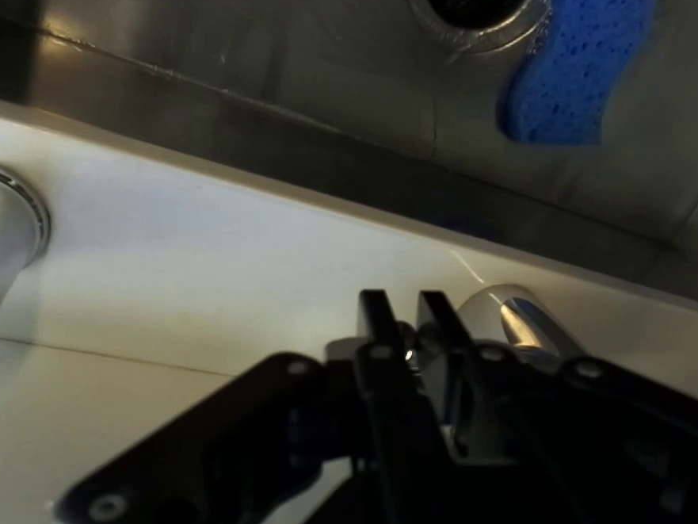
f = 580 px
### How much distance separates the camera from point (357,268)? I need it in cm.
27.3 centimetres

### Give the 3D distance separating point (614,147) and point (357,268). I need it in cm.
30.9 centimetres

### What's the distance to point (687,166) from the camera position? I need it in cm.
51.0 centimetres

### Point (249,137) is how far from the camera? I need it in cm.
34.0 centimetres

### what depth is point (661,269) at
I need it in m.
0.501 metres

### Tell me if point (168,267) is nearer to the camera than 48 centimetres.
Yes

